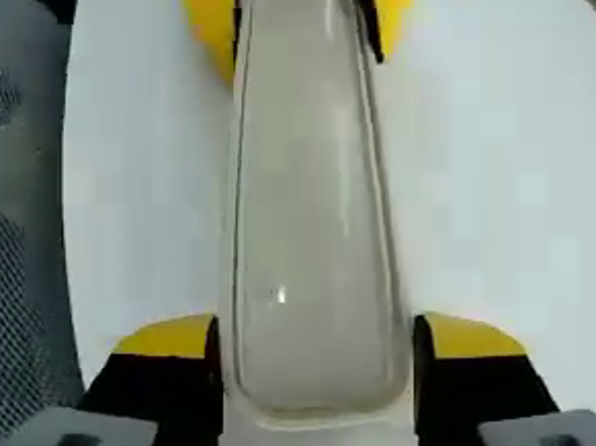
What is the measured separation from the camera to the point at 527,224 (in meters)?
0.137

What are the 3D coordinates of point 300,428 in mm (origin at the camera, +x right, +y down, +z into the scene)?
(0, 59, 114)

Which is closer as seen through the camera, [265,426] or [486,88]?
[265,426]

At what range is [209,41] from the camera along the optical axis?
15.1cm

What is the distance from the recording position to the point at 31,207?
0.634 ft

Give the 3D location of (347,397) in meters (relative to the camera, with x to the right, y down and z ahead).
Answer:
(0.014, 0.052, 0.118)

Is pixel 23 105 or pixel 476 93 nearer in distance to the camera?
pixel 476 93

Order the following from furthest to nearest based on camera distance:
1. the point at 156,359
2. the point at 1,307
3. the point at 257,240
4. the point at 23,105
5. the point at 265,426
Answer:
the point at 23,105 → the point at 1,307 → the point at 257,240 → the point at 265,426 → the point at 156,359

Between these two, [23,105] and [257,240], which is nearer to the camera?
[257,240]

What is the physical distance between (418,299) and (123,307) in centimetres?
10.1

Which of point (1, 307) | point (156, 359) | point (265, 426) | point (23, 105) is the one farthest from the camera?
point (23, 105)

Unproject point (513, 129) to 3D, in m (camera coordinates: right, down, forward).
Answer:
(0.084, -0.033, 0.151)

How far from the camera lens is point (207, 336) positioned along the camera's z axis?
104mm

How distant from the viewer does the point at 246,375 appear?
11.9 cm

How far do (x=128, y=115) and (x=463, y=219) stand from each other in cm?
14.5

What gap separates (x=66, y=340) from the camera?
7.25 inches

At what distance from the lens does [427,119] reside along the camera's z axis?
0.158m

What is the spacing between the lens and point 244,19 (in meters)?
0.160

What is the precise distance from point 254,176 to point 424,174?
60mm

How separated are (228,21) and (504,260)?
13.1 cm

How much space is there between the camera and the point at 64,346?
18.1 centimetres

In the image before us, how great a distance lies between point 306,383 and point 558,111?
140 millimetres
